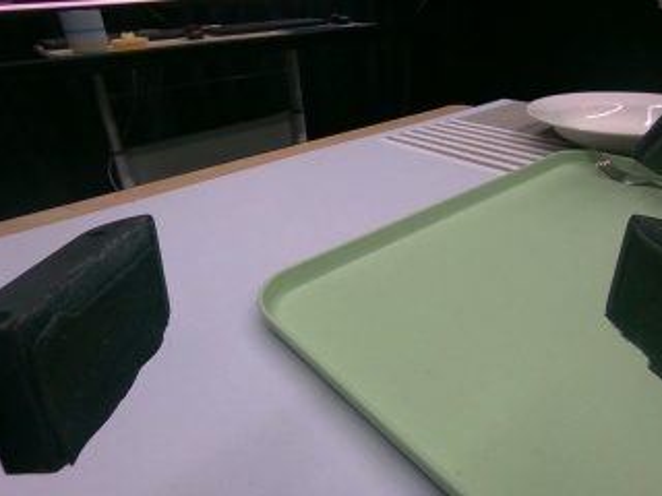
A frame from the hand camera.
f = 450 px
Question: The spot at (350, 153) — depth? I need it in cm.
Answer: 53.8 centimeters

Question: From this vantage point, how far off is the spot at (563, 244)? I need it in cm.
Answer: 31.0 centimeters

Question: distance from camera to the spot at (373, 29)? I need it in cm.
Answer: 139.5 centimeters

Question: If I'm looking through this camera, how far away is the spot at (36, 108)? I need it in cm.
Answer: 144.6 centimeters

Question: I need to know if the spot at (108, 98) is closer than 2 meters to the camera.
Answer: Yes

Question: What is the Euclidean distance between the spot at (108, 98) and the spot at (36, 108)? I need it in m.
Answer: 0.210 meters

